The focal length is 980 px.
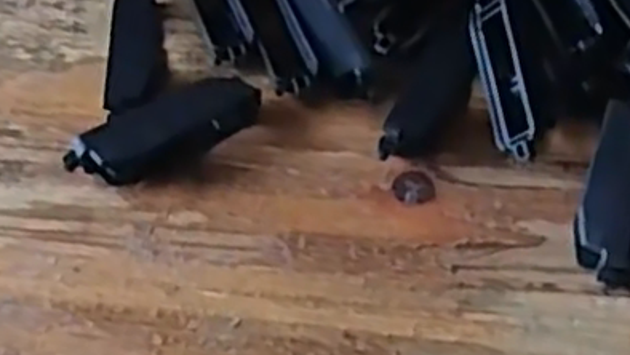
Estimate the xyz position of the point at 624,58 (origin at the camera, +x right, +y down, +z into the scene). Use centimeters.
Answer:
(11.5, -4.4, 36.8)

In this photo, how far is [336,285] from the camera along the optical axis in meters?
0.345

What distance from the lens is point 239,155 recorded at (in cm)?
37.4

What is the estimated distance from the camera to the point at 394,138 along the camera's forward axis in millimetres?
361

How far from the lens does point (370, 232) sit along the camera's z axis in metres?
0.357

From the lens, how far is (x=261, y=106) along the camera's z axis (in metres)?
0.383

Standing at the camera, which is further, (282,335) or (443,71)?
(443,71)

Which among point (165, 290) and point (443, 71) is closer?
point (165, 290)

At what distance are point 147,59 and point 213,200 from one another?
0.065m

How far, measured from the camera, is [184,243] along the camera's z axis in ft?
1.162

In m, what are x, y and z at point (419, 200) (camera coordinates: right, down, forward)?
(0.039, 0.009, 0.364)

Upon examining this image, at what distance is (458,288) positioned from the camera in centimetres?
34.4

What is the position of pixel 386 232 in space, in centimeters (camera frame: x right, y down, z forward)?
(2.6, 2.0, 35.6)

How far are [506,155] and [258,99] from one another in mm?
97

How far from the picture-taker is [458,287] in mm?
344

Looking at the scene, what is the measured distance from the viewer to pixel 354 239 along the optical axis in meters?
0.355

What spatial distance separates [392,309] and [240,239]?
0.199ft

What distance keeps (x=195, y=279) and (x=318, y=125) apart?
7.9cm

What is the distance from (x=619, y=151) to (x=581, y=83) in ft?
0.104

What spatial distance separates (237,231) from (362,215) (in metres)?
0.046
